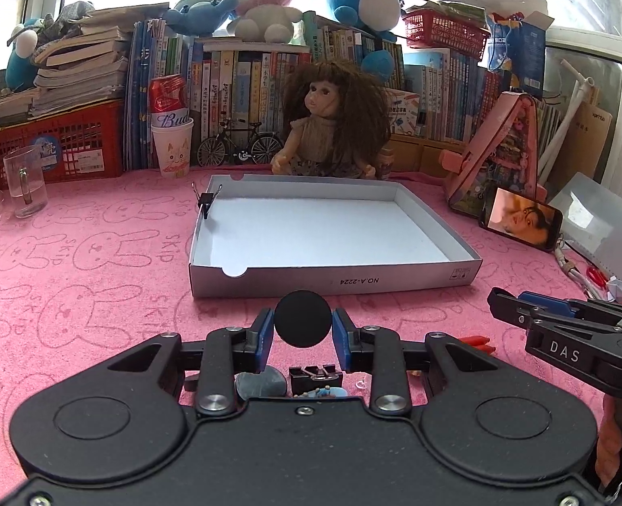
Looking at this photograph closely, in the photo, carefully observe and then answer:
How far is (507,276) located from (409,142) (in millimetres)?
381

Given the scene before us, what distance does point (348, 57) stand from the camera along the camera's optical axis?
0.54 metres

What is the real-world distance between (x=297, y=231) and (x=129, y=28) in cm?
50.7

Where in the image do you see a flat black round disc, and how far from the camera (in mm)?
(304, 319), 158 mm

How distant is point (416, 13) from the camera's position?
0.51m

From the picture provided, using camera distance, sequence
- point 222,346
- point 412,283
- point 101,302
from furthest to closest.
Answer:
1. point 412,283
2. point 101,302
3. point 222,346

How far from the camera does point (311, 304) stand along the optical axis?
0.16 m

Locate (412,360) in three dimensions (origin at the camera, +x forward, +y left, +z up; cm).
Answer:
(9.8, -3.6, -3.8)

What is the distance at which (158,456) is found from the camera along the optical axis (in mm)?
40

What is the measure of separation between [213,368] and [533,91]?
0.93m

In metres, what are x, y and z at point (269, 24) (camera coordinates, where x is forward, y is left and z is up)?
(0.474, 0.082, 0.460)

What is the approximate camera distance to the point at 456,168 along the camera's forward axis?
19.62 inches

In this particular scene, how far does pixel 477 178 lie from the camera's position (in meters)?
0.47

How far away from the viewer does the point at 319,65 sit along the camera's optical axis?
0.43 meters

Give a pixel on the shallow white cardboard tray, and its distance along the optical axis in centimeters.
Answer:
(335,277), 26.0 centimeters

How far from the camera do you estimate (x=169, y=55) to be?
42.8 cm

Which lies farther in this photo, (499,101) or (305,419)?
(499,101)

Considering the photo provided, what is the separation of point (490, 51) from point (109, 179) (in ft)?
3.25

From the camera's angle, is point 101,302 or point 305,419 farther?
point 101,302
